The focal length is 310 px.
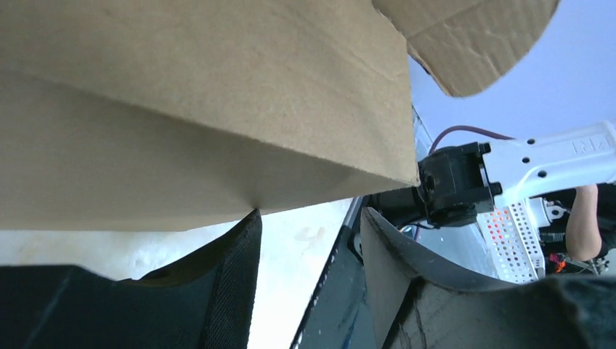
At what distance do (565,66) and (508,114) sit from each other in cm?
11.5

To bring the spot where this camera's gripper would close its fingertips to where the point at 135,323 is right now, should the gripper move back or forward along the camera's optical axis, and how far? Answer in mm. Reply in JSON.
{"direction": "back", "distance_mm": 102}

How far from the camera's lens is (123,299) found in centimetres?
4.4

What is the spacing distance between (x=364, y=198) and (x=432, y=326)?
369 millimetres

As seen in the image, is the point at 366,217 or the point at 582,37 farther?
the point at 582,37

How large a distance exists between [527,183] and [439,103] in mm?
373

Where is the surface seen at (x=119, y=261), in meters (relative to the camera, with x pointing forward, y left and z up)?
(0.195, 0.121, -0.054)

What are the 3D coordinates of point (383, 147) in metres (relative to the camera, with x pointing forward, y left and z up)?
(0.111, -0.025, 0.010)

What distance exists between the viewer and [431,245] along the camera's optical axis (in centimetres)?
54.7

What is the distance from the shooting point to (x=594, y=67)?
512 millimetres

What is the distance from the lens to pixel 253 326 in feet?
0.832

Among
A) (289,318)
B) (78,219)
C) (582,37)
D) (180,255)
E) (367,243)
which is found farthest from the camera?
(582,37)

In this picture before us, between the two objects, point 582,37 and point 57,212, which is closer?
point 57,212

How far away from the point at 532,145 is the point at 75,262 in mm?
391

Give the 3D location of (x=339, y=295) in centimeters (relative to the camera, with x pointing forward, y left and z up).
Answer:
(33.6, -2.8, -13.0)

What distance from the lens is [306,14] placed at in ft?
0.305

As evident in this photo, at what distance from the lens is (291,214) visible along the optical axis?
1.049 ft

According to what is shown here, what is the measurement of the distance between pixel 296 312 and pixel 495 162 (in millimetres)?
252

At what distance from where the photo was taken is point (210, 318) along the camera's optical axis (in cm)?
7.1

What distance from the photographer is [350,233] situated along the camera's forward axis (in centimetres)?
38.4

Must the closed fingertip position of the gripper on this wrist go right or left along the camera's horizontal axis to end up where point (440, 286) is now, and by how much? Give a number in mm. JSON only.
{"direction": "right", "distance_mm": 23}

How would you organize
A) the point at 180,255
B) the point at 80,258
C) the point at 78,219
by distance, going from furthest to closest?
the point at 180,255
the point at 80,258
the point at 78,219

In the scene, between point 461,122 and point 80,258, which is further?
point 461,122

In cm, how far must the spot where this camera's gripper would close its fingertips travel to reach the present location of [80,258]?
14.2

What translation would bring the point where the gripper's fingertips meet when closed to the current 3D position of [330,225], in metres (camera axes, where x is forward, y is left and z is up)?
(0.213, -0.020, -0.039)

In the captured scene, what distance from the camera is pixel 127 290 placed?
43 millimetres

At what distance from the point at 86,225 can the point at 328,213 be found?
24.2 cm
